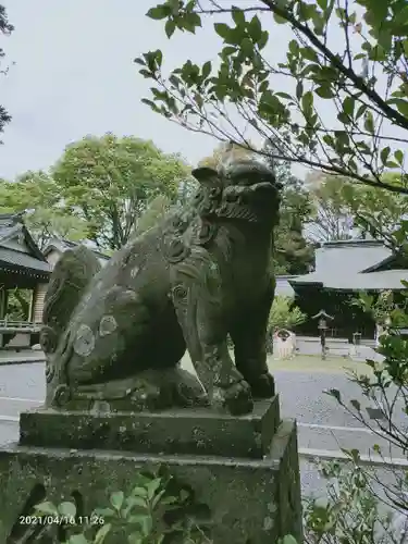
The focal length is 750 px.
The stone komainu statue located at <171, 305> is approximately 80.4 cm in width.
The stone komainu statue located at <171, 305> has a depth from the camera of 265.0 cm.
